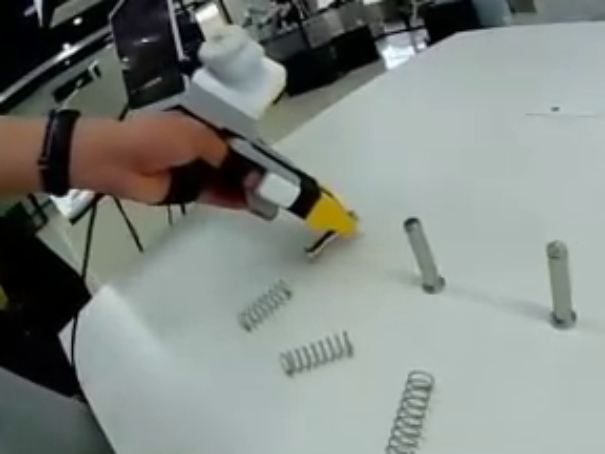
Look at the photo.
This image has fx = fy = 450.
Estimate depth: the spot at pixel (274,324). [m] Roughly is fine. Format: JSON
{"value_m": 0.36}
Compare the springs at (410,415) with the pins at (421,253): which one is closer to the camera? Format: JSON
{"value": "springs"}
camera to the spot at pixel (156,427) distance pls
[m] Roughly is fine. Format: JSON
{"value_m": 0.32}
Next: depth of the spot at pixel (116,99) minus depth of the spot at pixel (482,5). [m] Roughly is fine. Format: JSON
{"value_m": 1.54}
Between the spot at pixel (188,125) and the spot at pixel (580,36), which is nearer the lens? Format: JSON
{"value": "spot at pixel (188,125)"}
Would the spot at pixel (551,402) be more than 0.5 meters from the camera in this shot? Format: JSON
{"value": false}
